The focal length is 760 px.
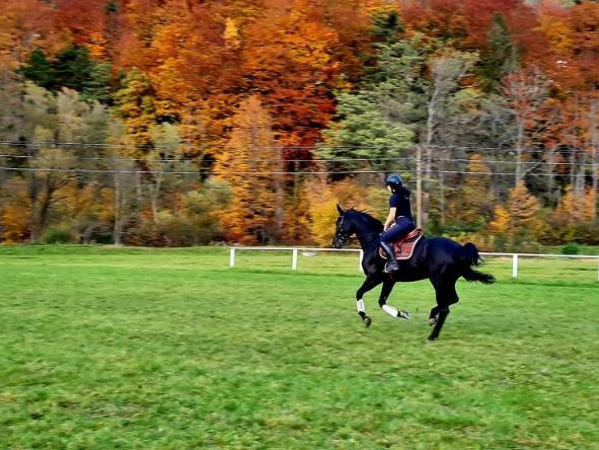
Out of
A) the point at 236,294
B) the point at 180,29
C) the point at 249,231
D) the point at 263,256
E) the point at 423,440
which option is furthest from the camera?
the point at 180,29

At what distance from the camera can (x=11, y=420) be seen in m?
7.16

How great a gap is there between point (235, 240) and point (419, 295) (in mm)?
29881

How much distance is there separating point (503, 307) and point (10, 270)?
64.3ft

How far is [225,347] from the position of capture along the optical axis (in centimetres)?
1133

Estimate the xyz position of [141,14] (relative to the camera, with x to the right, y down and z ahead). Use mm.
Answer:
(-13817, -18466, 66606)

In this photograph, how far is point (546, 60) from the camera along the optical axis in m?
60.9

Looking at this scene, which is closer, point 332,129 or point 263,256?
point 263,256

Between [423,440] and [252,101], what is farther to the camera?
[252,101]

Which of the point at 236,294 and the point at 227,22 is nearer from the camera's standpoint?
the point at 236,294

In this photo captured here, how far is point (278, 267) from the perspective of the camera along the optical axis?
34.1 m

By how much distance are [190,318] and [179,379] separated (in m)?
5.63

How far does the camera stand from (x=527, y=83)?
57957 millimetres

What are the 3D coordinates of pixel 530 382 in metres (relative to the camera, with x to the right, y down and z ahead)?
(2.84, 1.93, 9.19)

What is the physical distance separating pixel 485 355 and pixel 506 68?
5363 centimetres

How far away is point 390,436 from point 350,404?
3.55 feet

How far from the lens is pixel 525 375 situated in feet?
31.6

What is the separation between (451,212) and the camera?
5064 cm

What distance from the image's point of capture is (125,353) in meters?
10.6

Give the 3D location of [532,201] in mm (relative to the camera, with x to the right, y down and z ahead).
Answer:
(15515, -1596, 49574)

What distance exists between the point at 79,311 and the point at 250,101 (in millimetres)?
39828

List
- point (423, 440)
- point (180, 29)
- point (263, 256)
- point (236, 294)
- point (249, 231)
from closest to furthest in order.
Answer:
point (423, 440) < point (236, 294) < point (263, 256) < point (249, 231) < point (180, 29)

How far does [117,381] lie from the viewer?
8.84 metres
